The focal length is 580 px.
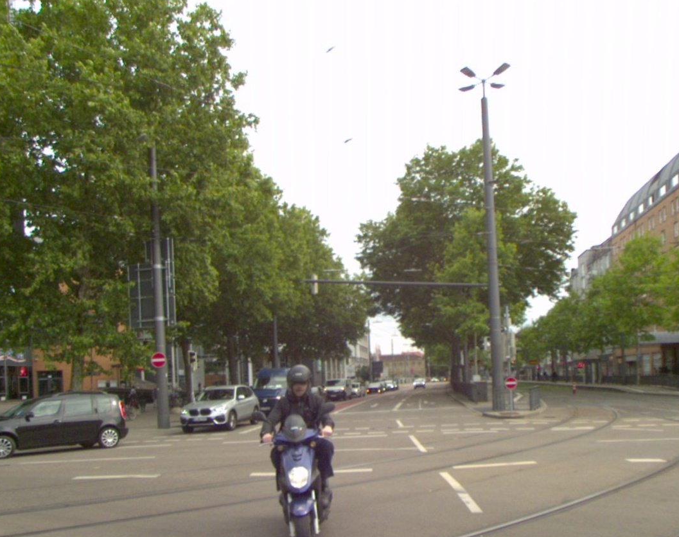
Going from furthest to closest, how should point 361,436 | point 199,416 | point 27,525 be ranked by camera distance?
point 199,416, point 361,436, point 27,525

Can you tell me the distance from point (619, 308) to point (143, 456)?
4076cm

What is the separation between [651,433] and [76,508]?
1371 centimetres

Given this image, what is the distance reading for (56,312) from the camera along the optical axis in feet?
81.1

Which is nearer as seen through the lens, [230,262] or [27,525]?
[27,525]

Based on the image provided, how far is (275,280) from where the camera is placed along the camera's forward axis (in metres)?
36.4

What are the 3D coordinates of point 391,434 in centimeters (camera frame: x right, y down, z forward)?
(156, 496, 1683)

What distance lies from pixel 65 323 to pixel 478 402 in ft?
61.9

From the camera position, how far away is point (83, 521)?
7.07 m

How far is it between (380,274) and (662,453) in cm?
3618

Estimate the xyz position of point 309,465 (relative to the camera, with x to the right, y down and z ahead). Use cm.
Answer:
(-28, 178, 508)

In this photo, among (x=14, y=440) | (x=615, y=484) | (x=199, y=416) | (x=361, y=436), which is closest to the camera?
(x=615, y=484)

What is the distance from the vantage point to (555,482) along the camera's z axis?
8338 millimetres

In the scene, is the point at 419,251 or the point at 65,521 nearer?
the point at 65,521

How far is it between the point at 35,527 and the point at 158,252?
58.4ft

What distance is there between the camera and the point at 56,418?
15055 millimetres

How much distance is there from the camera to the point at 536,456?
11086 millimetres

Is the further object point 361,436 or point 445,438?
point 361,436

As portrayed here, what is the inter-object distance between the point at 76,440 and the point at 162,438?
17.4ft

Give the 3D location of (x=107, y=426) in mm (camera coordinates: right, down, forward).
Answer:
(-6373, 4357, 15719)

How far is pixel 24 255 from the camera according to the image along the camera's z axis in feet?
81.9

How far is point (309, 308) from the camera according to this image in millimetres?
52633

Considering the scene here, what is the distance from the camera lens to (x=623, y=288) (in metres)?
47.3
